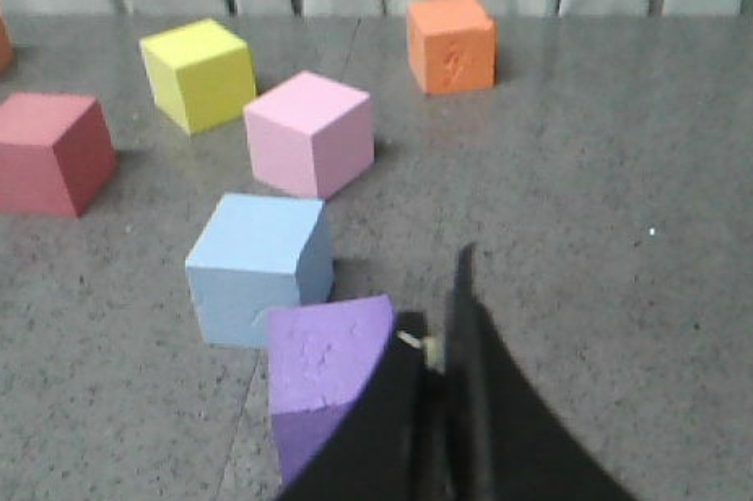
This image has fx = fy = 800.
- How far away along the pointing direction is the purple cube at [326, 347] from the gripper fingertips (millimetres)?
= 210
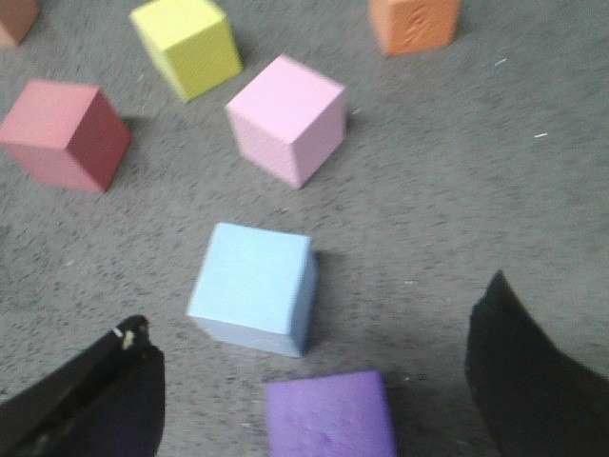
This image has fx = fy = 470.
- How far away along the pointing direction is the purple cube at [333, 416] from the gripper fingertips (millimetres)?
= 84
